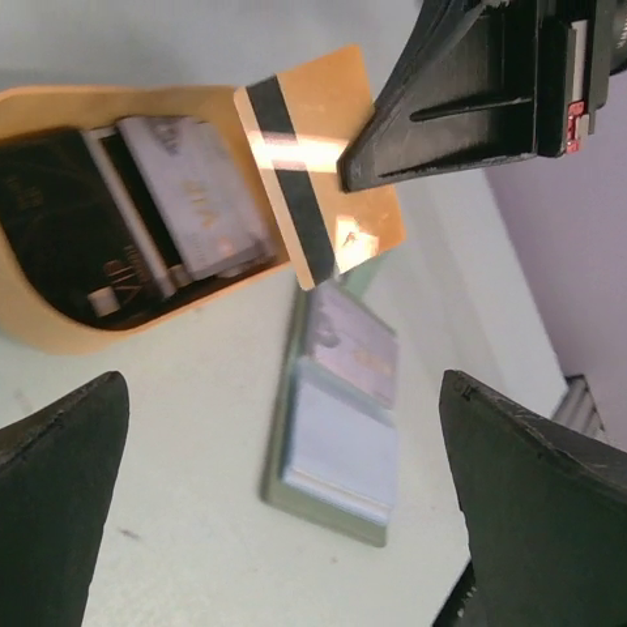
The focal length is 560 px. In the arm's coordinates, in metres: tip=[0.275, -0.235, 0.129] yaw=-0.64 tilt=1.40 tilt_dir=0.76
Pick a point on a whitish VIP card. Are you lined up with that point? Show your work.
Whitish VIP card: pixel (218, 247)
Where the gripper would land if lowered vertically: (69, 451)
Error right in the image ~ 0.051 m
Error up in the image ~ 0.109 m
Image right, in the arm's axes = (cos(yaw), sin(yaw)) = (cos(-0.64), sin(-0.64)) = (0.802, -0.597)
Image up, in the arm's axes = (-sin(yaw), cos(yaw)) = (0.597, 0.802)
Move = error right * image right + error up * image up = 0.051 * (0.802, -0.597) + 0.109 * (0.597, 0.802) = (0.106, 0.057) m
Target = tip + move = (0.275, -0.235) + (0.106, 0.057) = (0.381, -0.178) m
Length of the move = sqrt(0.106**2 + 0.057**2) = 0.120 m
Lined up (within 0.02 m)? 0.120 >= 0.02, so no
